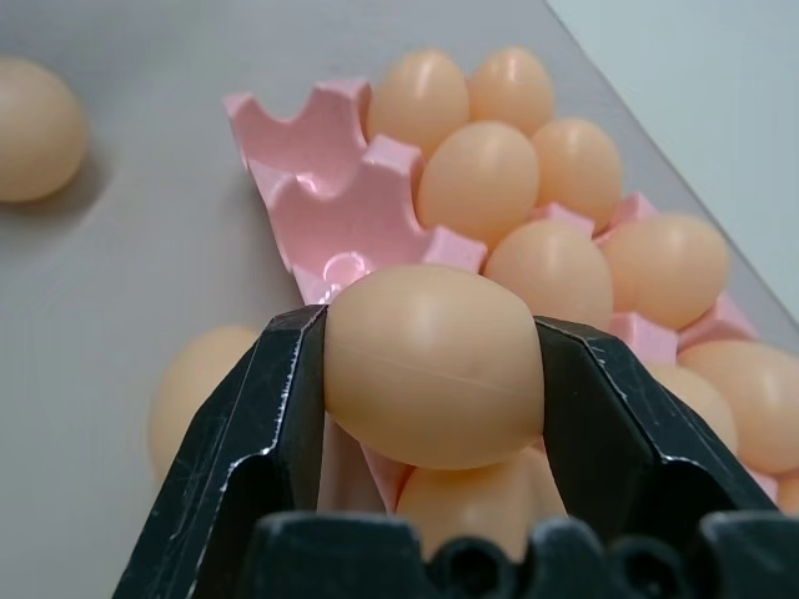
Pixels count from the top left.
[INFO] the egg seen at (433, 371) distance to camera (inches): 3.2
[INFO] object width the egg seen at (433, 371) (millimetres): 38
